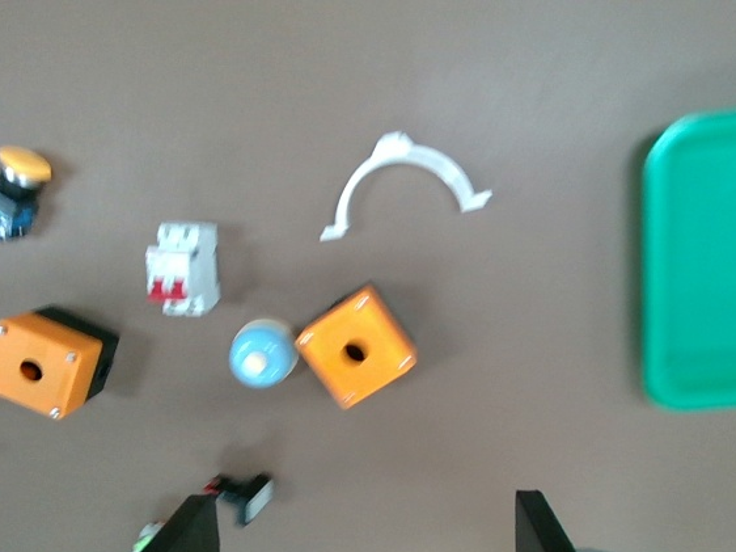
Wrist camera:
Prompt: How far off is the blue dome from whoever took this picture?
Response: Around 466 millimeters

Prompt: If you want to line up with the blue dome, is it a left or a right move?
Response: Left

Prompt: How far left/right must the TCP travel to sit in line with the white curved clip at (x=394, y=147)?
Response: Right 9 millimeters

Prompt: How far is the white curved clip at (x=394, y=147) in front of your fingers, counting only the direction they point?
Response: Around 298 millimeters

Prompt: Vertically, in the gripper's view, how far is the white curved clip at (x=394, y=147) from the jaws' center line?
Response: Up 173 millimeters

